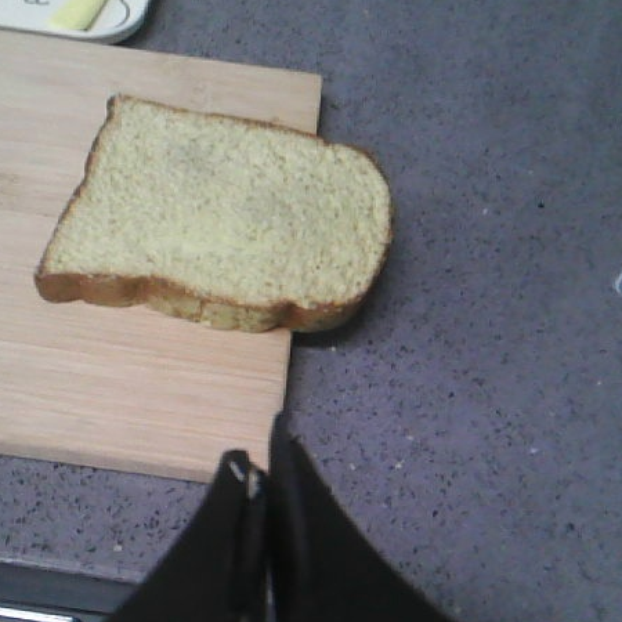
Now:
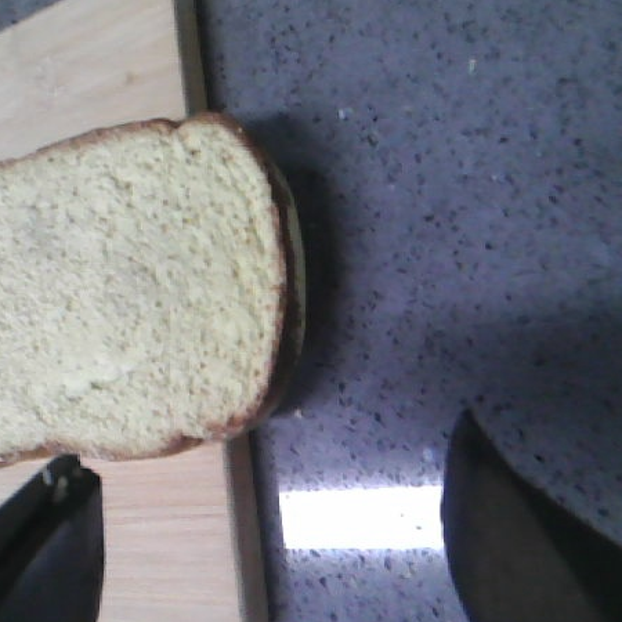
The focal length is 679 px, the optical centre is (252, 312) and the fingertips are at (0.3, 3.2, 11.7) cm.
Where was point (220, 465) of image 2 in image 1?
[284, 349]
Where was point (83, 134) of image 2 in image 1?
[254, 120]
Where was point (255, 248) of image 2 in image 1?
[371, 220]
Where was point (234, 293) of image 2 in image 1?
[352, 237]
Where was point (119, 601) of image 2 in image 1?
[145, 427]
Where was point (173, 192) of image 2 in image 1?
[319, 173]
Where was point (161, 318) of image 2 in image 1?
[290, 232]
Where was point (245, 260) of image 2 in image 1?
[364, 224]
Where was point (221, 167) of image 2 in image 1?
[358, 174]
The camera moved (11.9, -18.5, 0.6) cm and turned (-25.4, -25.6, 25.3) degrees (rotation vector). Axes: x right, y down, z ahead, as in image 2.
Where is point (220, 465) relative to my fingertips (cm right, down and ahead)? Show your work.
In image 1: (284, 349)
Lens distortion: small
Corrected for the turn = (284, 349) rotated by (25.4, 25.6, -25.3) degrees = (569, -80)
Shift in y = -80 − 465 = -545 px
Pixels from centre = -80 − 312 = -392 px
Depth = (focal length × move down − pixels from centre × move ahead) ÷ shift = (679 × (-18.5) − (-392) × 0.6) ÷ (-545) = (-12561.5 − (-235.2)) ÷ (-545) = -12326.3 ÷ (-545) = 22.6 cm
Right of the camera = (x − centre x) × depth ÷ focal length = (220 − 252) × 22.6 ÷ 679 = -1.1 cm
Down from the camera = (y − centre y) × depth ÷ focal length = (465 − 312) × 22.6 ÷ 679 = 5.1 cm
Offset = (right, down, depth) − fingertips = (-1.1, 5.1, 22.6) − (0.3, 3.2, 11.7) = (-1.4, 1.9, 10.9) cm
Between the fingers? no
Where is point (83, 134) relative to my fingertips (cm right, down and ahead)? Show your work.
In image 1: (254, 120)
Lens distortion: small
Corrected for the turn = (254, 120) rotated by (25.4, 25.6, -25.3) degrees = (415, -369)
Shift in y = -369 − 134 = -503 px
Pixels from centre = -369 − 312 = -681 px
Depth = (focal length × move down − pixels from centre × move ahead) ÷ shift = (679 × (-18.5) − (-681) × 0.6) ÷ (-503) = (-12561.5 − (-408.6)) ÷ (-503) = -12152.9 ÷ (-503) = 24.2 cm
Right of the camera = (x − centre x) × depth ÷ focal length = (83 − 252) × 24.2 ÷ 679 = -6.0 cm
Down from the camera = (y − centre y) × depth ÷ focal length = (134 − 312) × 24.2 ÷ 679 = -6.3 cm
Offset = (right, down, depth) − fingertips = (-6.0, -6.3, 24.2) − (0.3, 3.2, 11.7) = (-6.3, -9.5, 12.5) cm
Between the fingers? no
